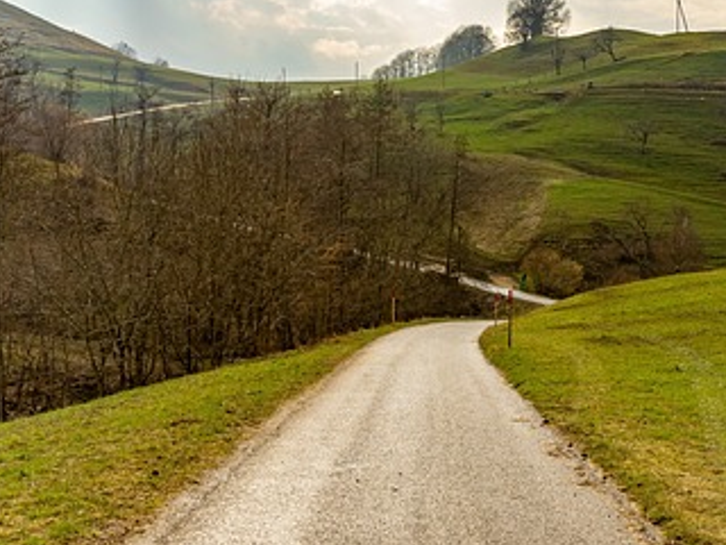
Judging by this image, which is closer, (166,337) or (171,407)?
(171,407)

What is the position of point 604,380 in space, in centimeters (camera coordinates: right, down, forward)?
(763, 338, 2571)

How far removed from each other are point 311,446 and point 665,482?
6836 mm

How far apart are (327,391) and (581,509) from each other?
44.6ft

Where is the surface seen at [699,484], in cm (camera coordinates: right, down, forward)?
(547, 343, 1324)

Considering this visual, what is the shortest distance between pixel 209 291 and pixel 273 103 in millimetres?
16298

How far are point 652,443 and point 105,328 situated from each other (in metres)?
31.5

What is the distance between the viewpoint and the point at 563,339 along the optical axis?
38613 mm

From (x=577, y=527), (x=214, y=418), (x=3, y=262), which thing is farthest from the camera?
(x=3, y=262)

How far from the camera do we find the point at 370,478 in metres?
14.0

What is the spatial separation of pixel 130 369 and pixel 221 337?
16.1 ft

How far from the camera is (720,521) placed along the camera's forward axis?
11.2m

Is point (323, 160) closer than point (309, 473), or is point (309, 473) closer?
point (309, 473)

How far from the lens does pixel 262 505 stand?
12.5 metres

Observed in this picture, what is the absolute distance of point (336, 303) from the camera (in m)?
59.9

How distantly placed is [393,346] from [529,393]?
16.5 metres

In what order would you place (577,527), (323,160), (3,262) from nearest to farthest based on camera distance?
(577,527) < (3,262) < (323,160)

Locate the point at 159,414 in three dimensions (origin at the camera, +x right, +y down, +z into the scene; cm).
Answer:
(-469, 328, 2031)

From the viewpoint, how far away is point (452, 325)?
58.4 meters

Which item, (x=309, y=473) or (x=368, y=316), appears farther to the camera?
(x=368, y=316)

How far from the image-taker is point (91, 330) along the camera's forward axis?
137 ft

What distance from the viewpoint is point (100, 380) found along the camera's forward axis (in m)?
40.8

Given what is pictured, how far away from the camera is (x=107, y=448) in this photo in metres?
16.5
